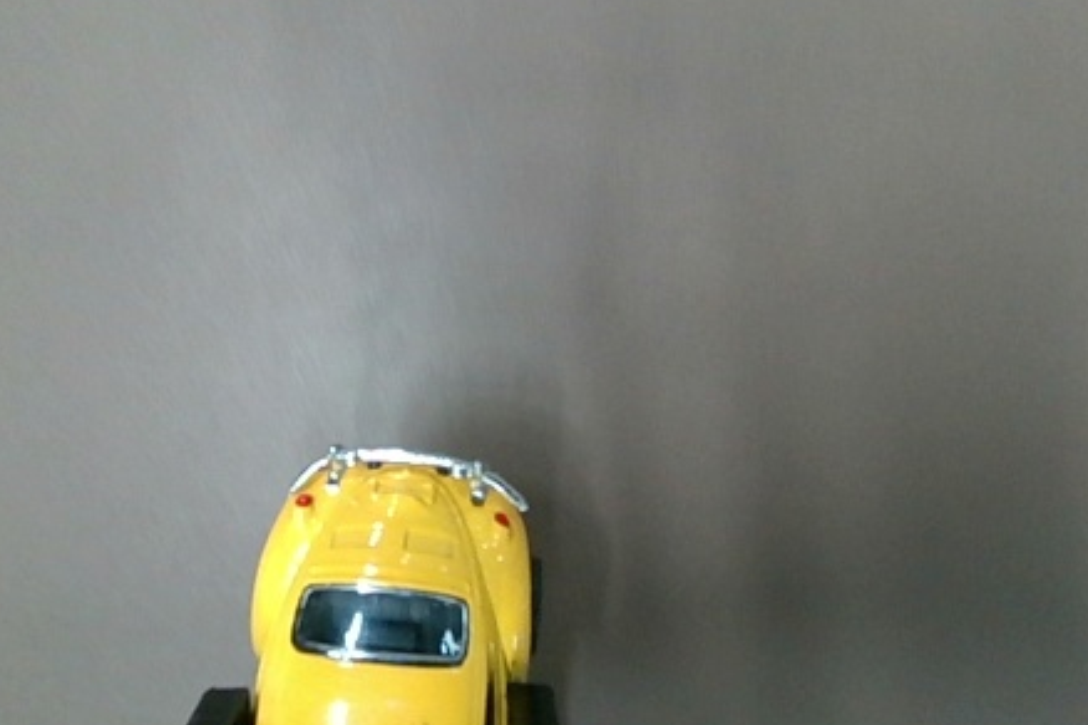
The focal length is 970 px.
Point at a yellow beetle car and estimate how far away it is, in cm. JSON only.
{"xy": [391, 599], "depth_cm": 14.3}
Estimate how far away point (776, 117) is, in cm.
21.1
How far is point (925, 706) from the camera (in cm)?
21.0
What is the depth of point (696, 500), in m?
0.214
